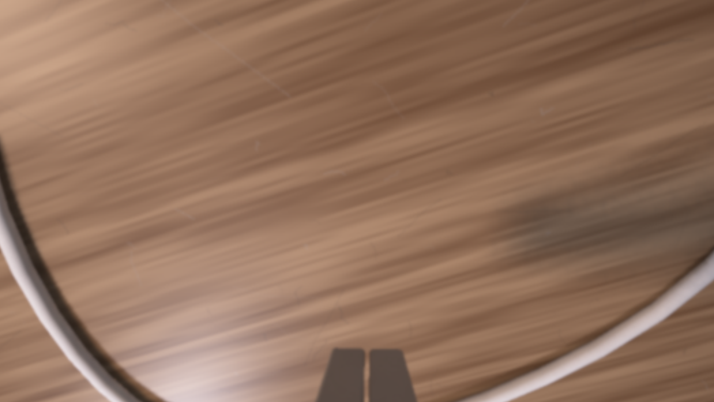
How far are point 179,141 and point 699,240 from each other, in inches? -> 5.8 inches.
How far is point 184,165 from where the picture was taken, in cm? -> 14.0 centimetres.
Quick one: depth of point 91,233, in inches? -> 5.9 inches.
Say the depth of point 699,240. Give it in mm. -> 147 millimetres.
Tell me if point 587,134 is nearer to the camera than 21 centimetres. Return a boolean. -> True
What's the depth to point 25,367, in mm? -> 169 millimetres.
